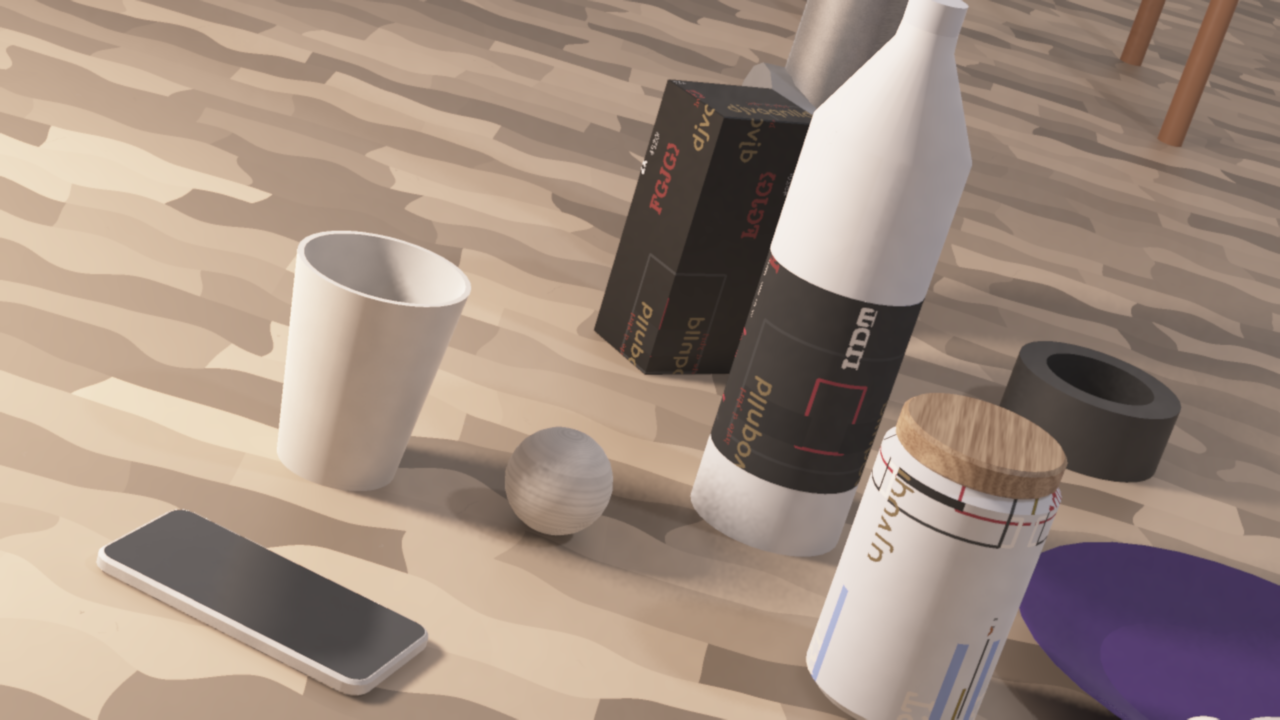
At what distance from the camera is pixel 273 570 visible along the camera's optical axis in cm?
103.1

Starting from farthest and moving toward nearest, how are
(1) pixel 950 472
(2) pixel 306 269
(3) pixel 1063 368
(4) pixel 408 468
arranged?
(3) pixel 1063 368 > (4) pixel 408 468 > (2) pixel 306 269 > (1) pixel 950 472

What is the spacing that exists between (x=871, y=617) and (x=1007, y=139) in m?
1.253

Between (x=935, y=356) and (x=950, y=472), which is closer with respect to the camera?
(x=950, y=472)

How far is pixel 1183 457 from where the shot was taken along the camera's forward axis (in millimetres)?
1532

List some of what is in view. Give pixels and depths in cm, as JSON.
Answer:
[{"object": "cup", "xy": [362, 354], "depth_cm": 110.0}, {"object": "phone", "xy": [265, 601], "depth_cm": 100.4}]

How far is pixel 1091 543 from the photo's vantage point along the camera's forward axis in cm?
128.5

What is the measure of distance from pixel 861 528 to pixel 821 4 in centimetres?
52.3

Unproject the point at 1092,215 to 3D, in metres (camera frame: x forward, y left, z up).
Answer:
(2.051, -0.421, 0.135)

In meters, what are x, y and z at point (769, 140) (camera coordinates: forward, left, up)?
(1.359, -0.080, 0.135)

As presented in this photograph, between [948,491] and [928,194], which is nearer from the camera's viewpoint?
[948,491]

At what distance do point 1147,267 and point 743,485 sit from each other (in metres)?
0.847

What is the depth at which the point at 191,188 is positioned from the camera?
1.472 meters

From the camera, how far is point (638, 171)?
5.850ft

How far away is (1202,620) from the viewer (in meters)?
1.275

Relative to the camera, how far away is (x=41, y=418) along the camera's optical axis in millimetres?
1121

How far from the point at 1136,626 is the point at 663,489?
0.279m

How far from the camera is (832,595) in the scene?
1081 mm
